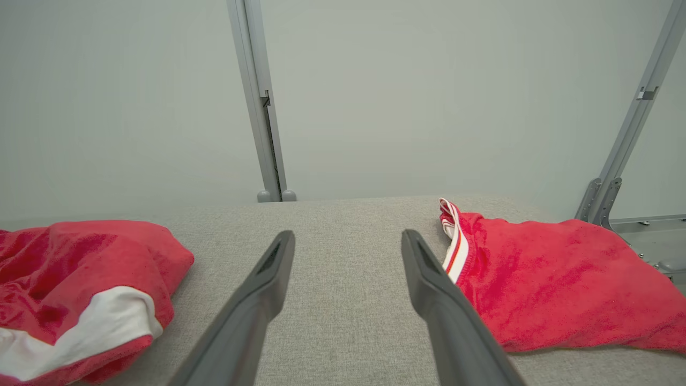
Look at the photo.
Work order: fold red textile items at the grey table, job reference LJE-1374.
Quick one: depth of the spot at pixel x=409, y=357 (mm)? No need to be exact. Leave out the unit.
191
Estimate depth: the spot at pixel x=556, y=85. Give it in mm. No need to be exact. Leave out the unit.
661
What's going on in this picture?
A dark two-fingered gripper reaches over a grey textured surface with a red and white cloth item on each side, in front of pale panels with metal framing.
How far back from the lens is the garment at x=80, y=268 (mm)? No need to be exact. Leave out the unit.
179
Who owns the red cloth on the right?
I can't tell from the photo.
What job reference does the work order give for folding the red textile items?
The job reference is LJE-1374.
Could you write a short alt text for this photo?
Two pieces of red and white fabric lie on a grey surface on either side of a gripper.
